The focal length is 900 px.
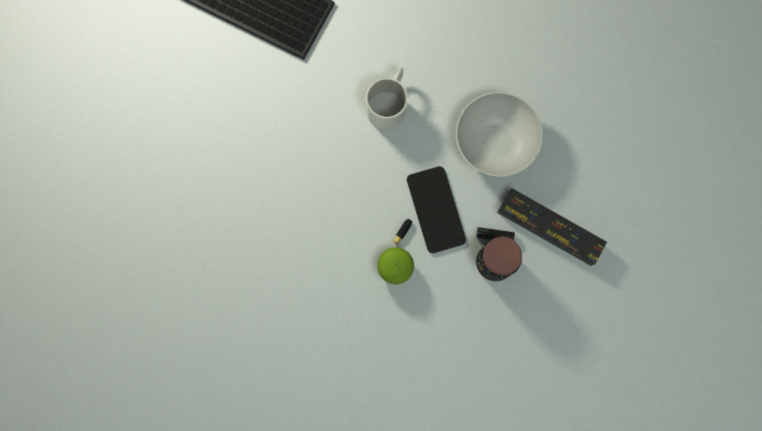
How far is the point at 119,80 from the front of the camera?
173.2cm

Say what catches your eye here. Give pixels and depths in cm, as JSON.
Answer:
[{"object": "mug", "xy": [386, 101], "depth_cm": 172.3}, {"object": "bowl", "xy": [499, 134], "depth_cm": 171.4}]

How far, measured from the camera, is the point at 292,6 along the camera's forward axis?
1739mm

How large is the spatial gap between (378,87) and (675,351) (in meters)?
0.736

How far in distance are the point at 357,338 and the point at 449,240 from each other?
0.252 m

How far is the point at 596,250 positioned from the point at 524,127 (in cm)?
26.7

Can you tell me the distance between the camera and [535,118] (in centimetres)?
167.3

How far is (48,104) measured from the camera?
1724mm

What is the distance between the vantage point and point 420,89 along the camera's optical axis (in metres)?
1.732

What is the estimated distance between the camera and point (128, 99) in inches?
67.96

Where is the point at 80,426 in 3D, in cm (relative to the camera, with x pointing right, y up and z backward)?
(-54.6, -38.4, -162.8)

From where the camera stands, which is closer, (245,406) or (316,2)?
(245,406)

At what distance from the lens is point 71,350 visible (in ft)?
5.414

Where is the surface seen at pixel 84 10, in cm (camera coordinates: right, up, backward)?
(-57.9, 40.2, -175.4)

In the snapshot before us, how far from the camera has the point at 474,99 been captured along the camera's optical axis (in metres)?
1.668

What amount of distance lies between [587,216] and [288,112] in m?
0.602

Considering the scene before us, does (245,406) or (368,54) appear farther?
(368,54)
